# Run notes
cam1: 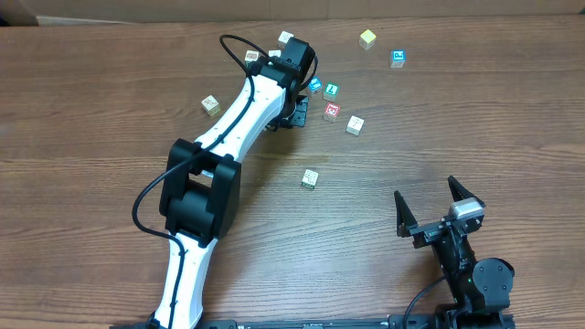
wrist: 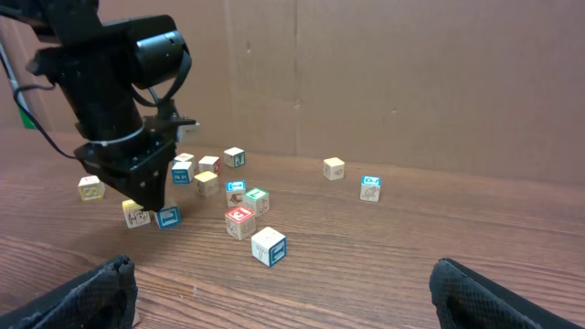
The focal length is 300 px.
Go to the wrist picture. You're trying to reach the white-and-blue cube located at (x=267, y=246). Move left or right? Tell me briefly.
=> From what I can see, left.
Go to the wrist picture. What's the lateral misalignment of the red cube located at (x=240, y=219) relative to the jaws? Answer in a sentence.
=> It's 2.7 inches to the left.
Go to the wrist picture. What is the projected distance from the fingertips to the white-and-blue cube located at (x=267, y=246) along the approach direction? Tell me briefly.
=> Looks like 7.9 inches.
